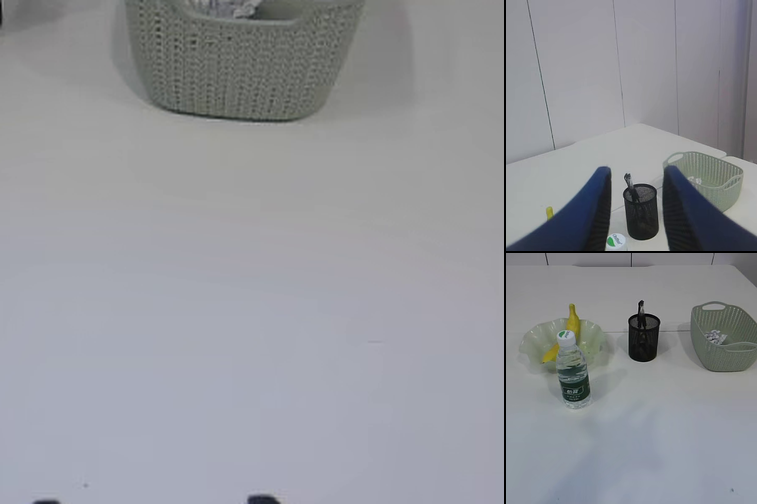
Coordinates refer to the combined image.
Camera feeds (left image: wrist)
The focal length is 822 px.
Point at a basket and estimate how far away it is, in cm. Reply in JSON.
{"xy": [244, 54], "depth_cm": 49.6}
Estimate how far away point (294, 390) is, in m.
0.407
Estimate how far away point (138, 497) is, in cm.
36.8
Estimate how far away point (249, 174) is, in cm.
51.2
